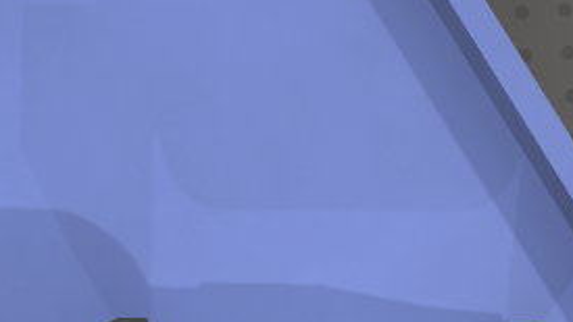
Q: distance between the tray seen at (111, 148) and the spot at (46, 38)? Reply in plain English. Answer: They're about 3.2 cm apart.
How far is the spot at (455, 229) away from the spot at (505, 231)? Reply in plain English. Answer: About 1.2 cm apart.
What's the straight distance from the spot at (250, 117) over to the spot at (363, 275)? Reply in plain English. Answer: Around 4.8 cm.
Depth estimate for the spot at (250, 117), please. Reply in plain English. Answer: Somewhere near 16.2 cm.
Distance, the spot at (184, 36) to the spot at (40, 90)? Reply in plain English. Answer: approx 3.8 cm
